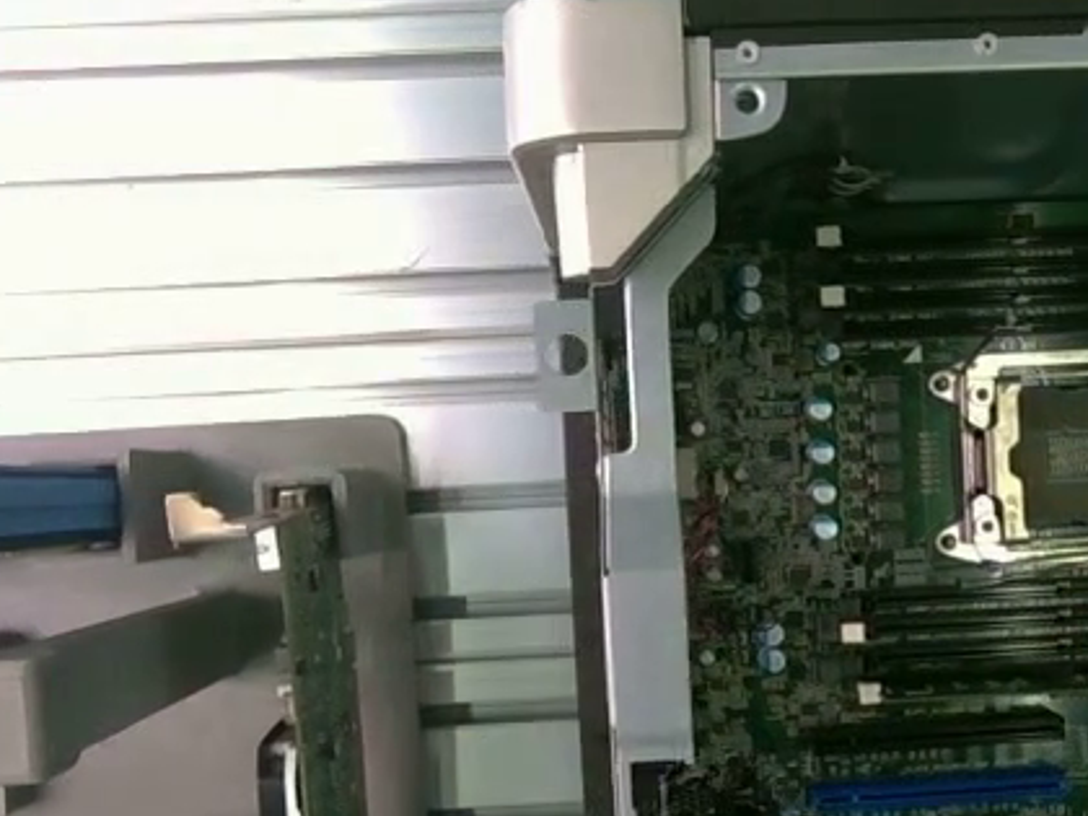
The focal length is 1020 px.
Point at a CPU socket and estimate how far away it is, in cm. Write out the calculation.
Pixel: (1078, 475)
Endpoints: (1068, 349), (1078, 561)
Apparent span = sqrt((1078 - 1068)^2 + (561 - 349)^2) = 212 px
Physical span: about 7.5 cm
Depth = focal length * physical span / apparent span = 1020 * 7.5 / 212 = 36.1 cm
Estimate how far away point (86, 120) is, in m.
0.370
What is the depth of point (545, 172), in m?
0.226
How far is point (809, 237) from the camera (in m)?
0.353
